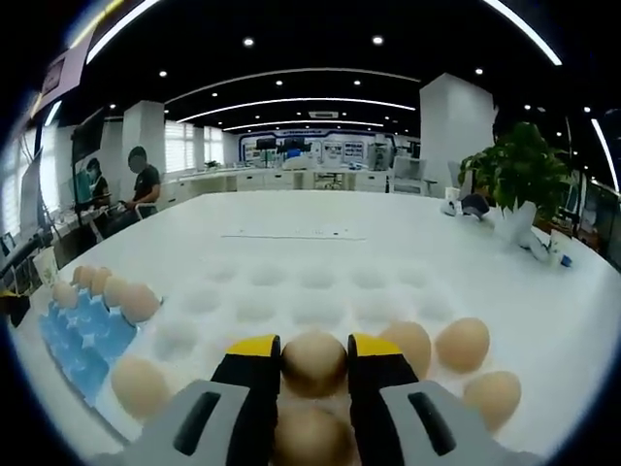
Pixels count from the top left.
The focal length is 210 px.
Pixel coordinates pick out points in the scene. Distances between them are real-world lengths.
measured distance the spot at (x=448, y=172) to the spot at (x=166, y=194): 451 cm
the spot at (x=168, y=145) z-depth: 405 cm
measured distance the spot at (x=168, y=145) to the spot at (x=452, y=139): 637 cm
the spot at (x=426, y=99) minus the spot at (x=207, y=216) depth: 215 cm
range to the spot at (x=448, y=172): 251 cm
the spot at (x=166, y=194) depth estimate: 269 cm
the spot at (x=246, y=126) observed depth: 546 cm
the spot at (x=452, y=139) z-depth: 228 cm
